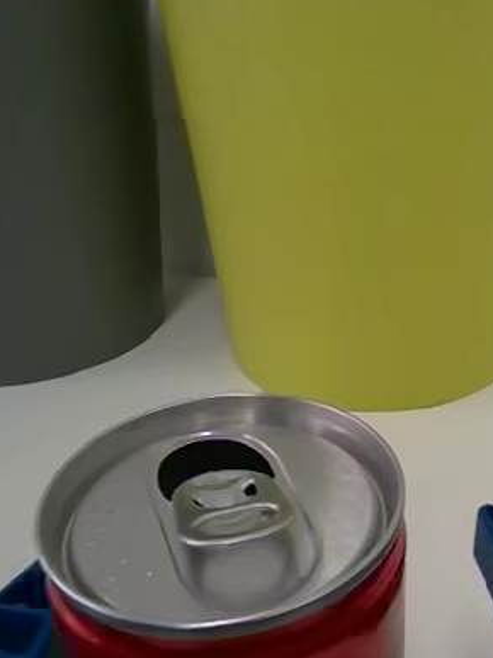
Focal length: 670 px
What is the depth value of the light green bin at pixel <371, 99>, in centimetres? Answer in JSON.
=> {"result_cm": 24.3}
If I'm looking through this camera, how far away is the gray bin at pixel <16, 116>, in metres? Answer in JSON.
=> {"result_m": 0.309}
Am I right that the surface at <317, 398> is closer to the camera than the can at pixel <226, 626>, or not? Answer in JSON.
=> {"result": false}
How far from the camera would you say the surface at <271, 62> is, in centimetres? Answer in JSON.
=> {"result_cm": 24.6}
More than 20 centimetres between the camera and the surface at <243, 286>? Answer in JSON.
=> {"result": true}
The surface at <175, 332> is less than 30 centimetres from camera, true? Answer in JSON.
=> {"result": false}
